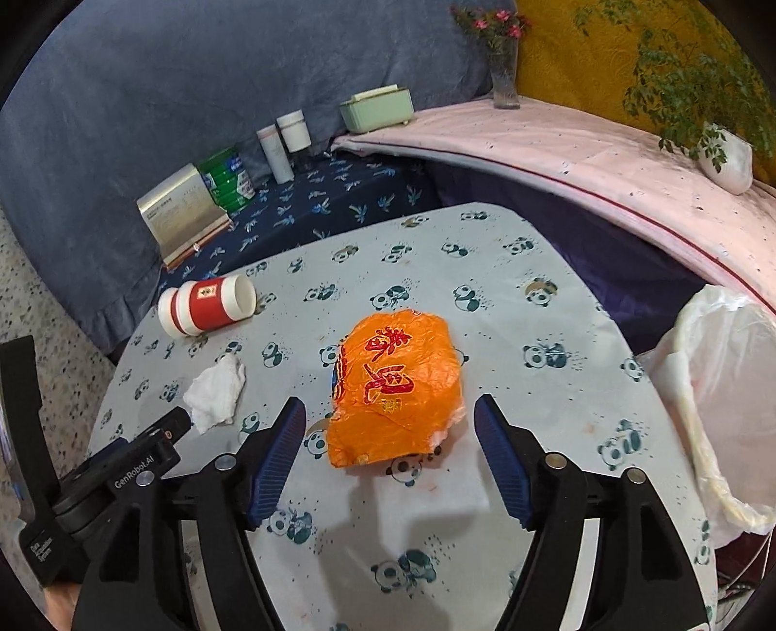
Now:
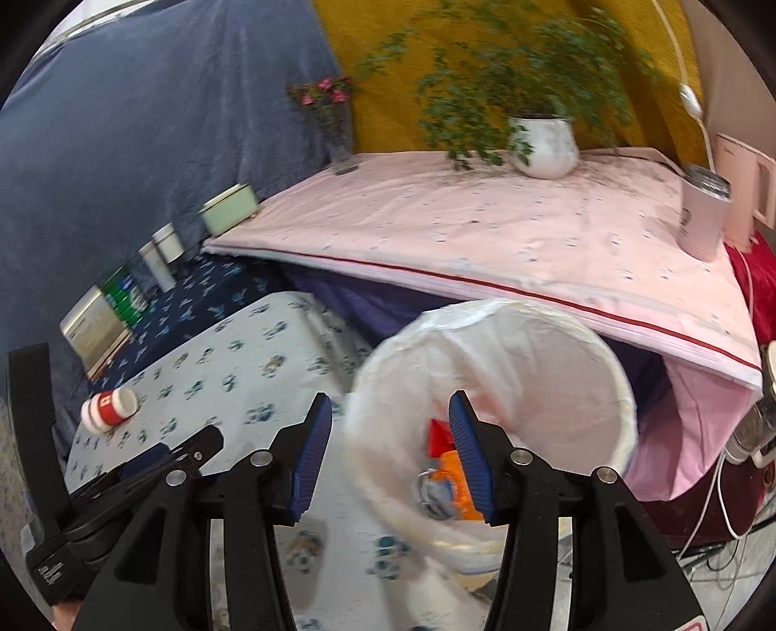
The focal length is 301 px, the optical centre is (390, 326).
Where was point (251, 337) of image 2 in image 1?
[478, 245]
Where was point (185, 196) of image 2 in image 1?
[323, 86]
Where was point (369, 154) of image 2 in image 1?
[527, 98]
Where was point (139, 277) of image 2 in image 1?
[249, 162]
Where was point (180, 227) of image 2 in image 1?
[310, 117]
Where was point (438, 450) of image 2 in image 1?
hidden
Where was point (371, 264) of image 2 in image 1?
[630, 211]
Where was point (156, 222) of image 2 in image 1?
[282, 107]
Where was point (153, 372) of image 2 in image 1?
[285, 263]
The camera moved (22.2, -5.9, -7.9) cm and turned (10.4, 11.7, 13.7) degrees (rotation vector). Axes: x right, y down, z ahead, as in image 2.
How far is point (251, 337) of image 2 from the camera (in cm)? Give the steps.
Match in image 1: (478, 245)
Lens distortion: too large to triangulate
Estimated depth ≈ 41.3 cm
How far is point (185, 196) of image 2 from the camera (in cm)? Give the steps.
Match in image 1: (323, 86)
Lens distortion: too large to triangulate
Estimated depth ≈ 80.2 cm
